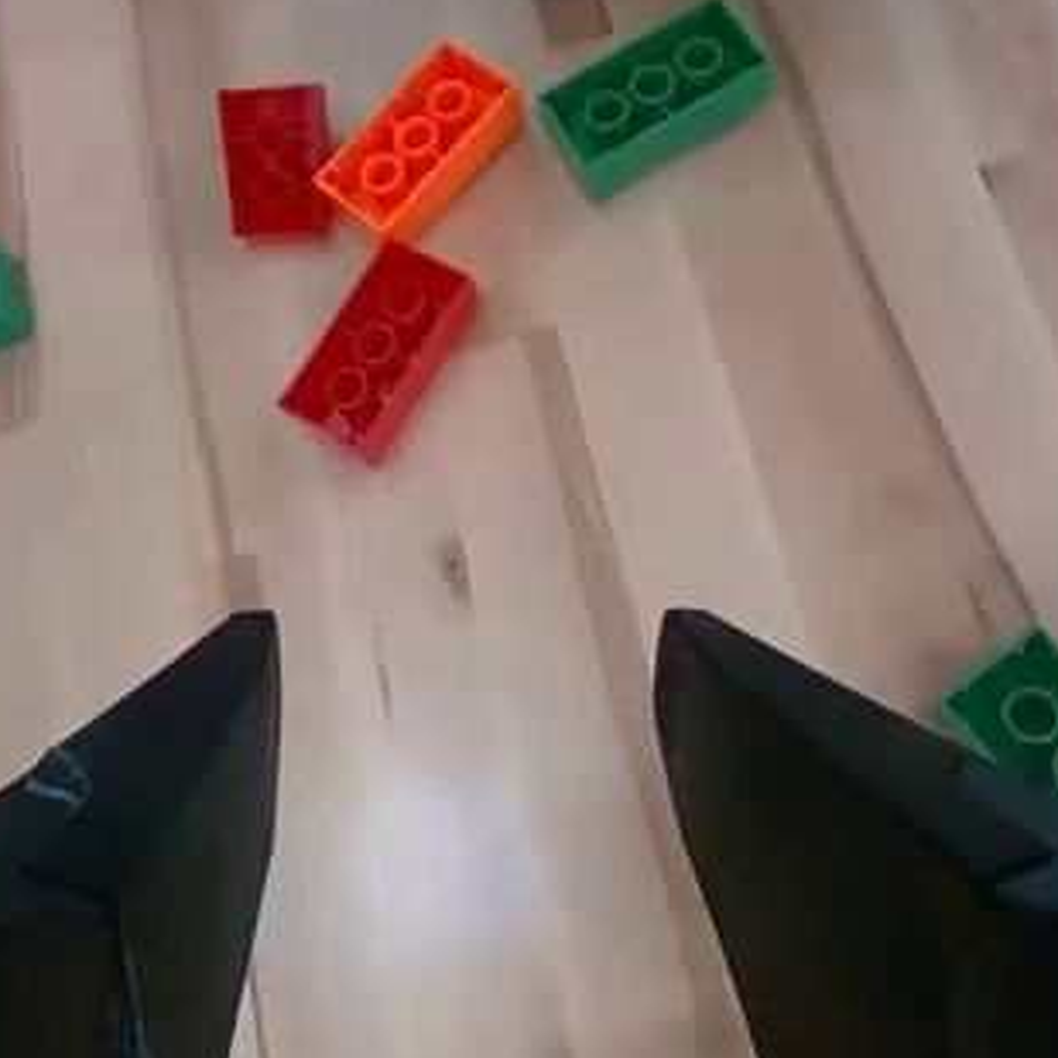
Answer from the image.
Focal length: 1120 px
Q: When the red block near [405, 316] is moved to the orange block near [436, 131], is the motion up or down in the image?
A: up
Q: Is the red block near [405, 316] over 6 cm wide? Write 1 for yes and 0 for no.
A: 0
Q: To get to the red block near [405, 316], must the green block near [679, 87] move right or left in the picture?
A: left
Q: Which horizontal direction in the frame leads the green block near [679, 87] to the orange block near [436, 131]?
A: left
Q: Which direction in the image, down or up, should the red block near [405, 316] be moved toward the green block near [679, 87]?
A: up
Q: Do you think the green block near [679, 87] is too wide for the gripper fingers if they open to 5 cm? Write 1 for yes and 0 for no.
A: 0
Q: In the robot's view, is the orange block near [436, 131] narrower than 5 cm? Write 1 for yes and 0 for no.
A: 1
